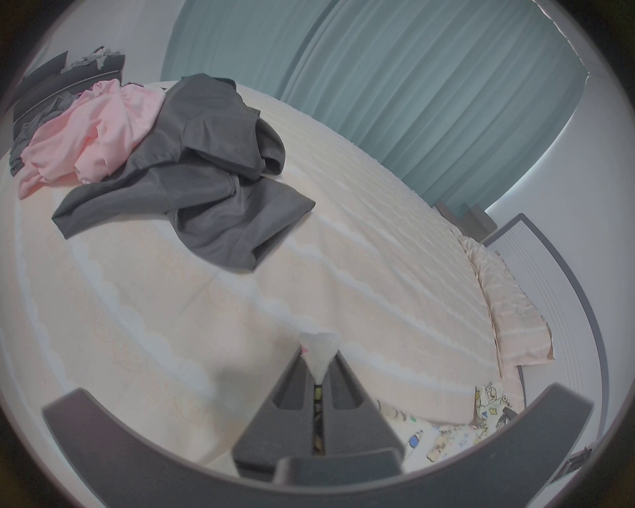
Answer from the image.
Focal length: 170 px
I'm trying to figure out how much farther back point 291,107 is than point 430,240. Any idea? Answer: 29.2 centimeters
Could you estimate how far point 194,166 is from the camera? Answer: 15.2 centimeters
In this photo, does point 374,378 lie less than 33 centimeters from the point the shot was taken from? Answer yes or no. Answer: yes
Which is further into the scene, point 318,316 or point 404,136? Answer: point 404,136
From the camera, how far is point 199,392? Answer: 7.6 centimeters
